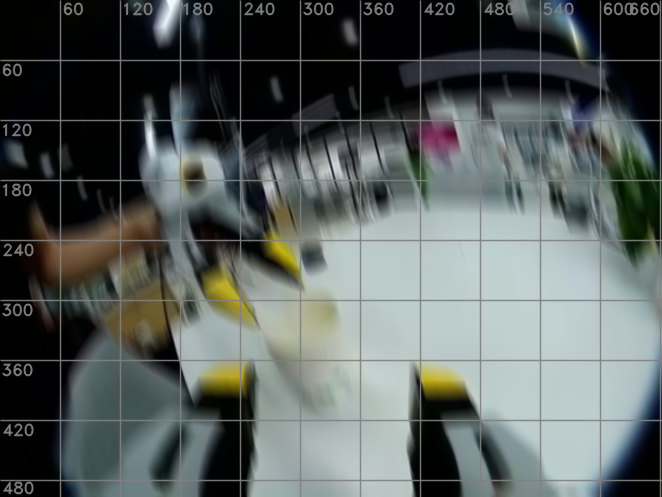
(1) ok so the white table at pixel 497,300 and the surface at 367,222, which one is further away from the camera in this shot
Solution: The surface at 367,222
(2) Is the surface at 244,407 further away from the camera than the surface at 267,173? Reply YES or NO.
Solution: NO
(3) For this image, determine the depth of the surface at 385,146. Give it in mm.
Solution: 4762 millimetres
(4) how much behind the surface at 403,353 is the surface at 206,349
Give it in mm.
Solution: 95 millimetres
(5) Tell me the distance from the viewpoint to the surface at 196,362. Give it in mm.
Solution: 317 millimetres
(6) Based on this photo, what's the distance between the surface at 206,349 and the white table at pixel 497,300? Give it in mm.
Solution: 531 millimetres
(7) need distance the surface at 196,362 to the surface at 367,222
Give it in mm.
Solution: 824 millimetres
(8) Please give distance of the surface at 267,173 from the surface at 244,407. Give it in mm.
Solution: 6060 millimetres
